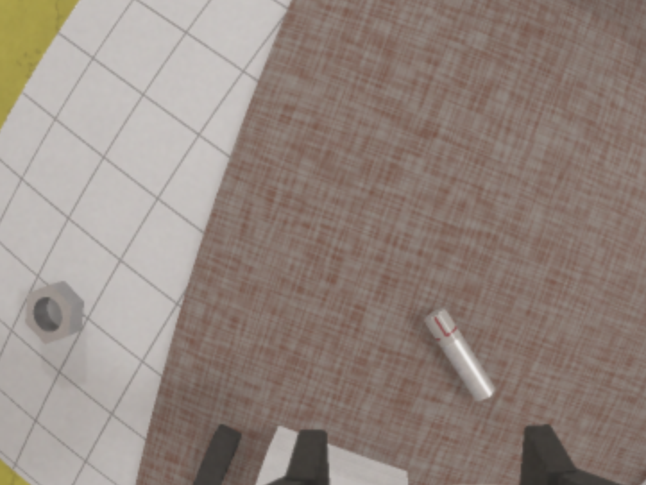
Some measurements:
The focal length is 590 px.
- Is the plug at (x=215, y=464) at less than 390 mm from the camera? Return a boolean.
- True
- camera to the battery at (x=460, y=353) distance pls
- 245 mm.
- What distance is the nut at (x=43, y=319) from the camera at?
- 272 mm.
- How far apart are the nut at (x=43, y=319) and the plug at (x=215, y=464) in real space, point to point?
- 109 mm.
- Along the viewing direction, how far away is pixel (x=611, y=392)?
- 249 mm.
